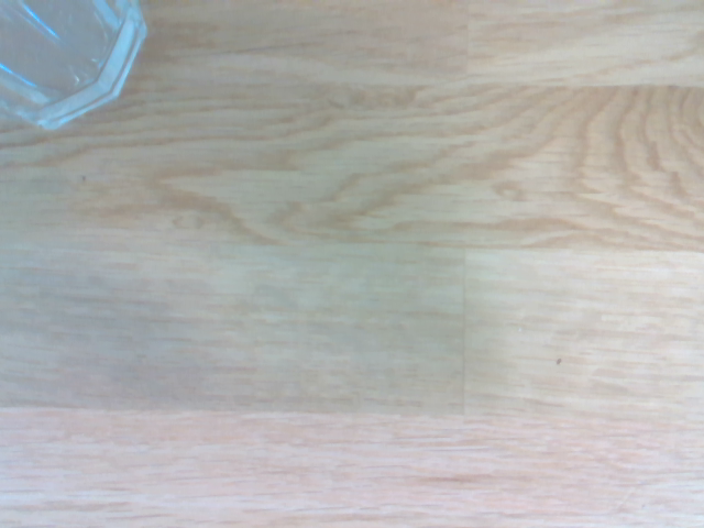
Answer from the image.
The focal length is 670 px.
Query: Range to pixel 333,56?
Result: about 20.9 centimeters
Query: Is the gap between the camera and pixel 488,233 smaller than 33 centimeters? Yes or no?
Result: yes
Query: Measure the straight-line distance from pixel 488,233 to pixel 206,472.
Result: about 11.2 centimeters
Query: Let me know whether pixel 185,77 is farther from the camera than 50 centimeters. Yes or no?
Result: no
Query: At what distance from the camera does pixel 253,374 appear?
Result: about 20.3 centimeters
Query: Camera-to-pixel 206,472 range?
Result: about 20.2 centimeters
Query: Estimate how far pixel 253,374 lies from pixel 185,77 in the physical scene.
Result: about 9.5 centimeters
